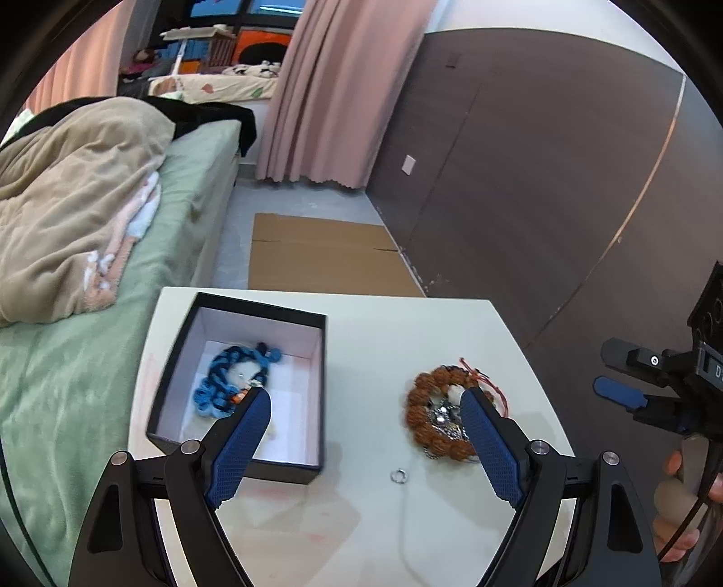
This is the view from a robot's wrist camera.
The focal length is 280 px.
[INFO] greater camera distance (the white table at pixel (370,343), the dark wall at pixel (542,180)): dark wall
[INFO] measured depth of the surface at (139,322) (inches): 8.6
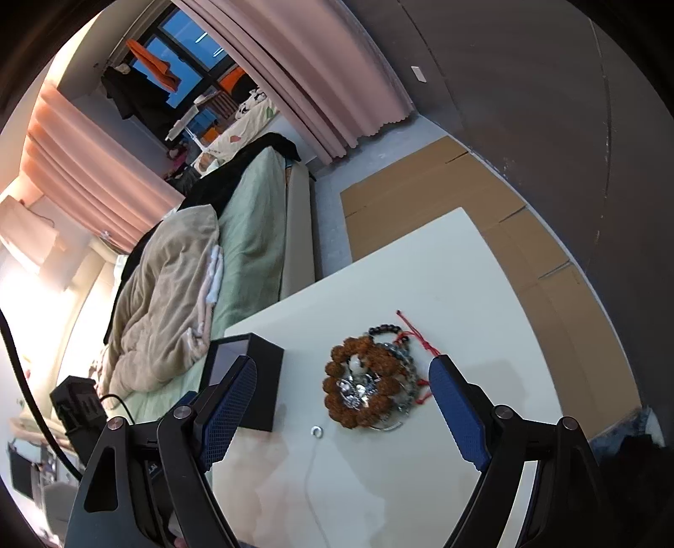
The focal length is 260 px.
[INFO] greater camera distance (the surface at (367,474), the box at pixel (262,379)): box at pixel (262,379)
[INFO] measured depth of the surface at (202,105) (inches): 53.0
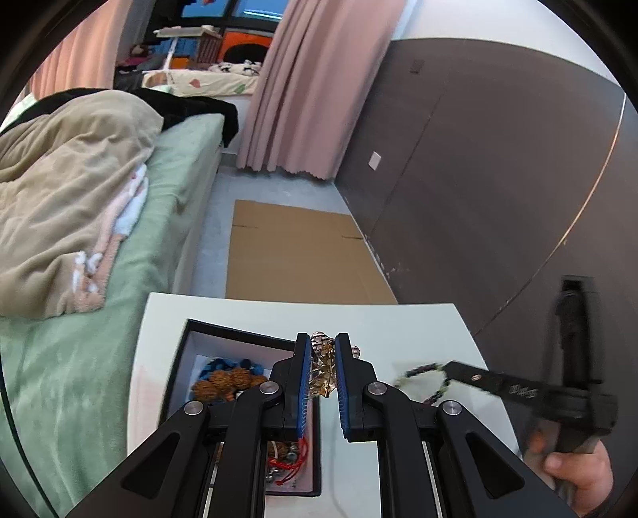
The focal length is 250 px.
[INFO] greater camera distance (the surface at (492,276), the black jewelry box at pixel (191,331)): surface at (492,276)
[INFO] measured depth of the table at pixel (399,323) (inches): 12.2
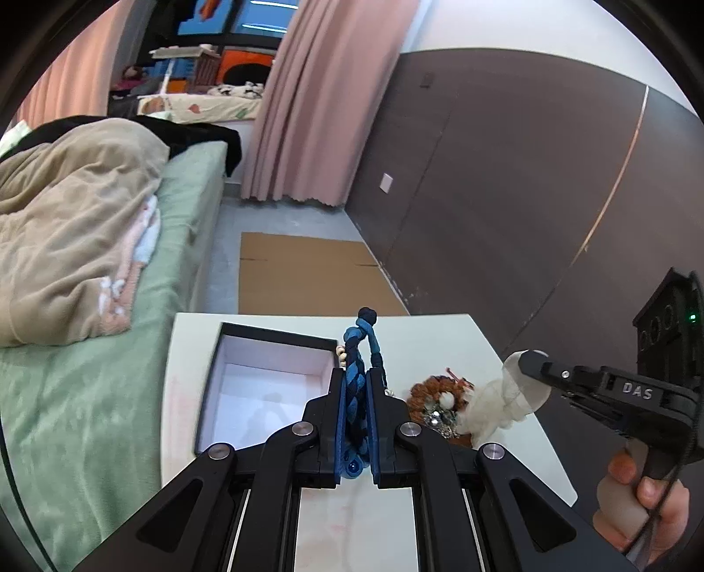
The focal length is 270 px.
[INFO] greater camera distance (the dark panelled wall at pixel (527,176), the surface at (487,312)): surface at (487,312)
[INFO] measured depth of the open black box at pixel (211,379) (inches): 7.1
